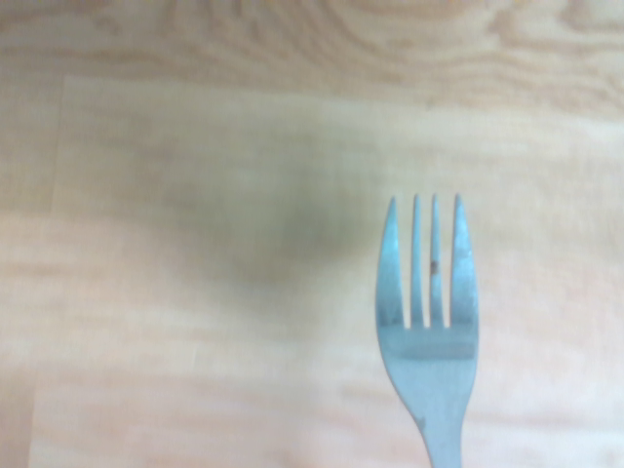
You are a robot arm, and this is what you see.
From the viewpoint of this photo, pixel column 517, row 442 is 0.211 meters away.
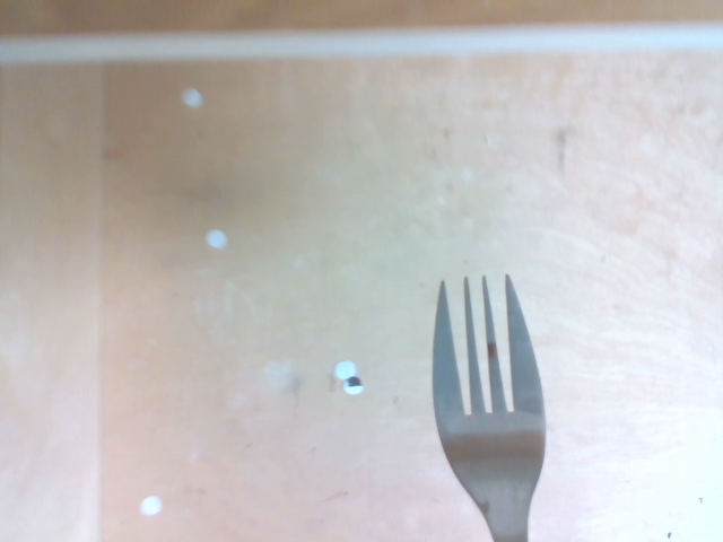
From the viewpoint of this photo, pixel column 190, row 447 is 0.302 meters away.
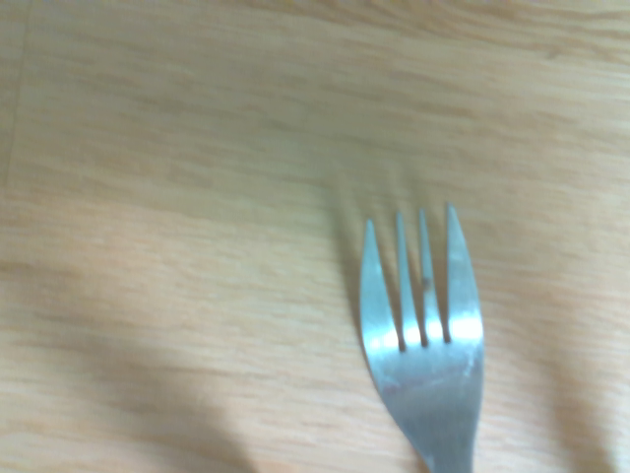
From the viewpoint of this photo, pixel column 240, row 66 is 0.144 meters away.
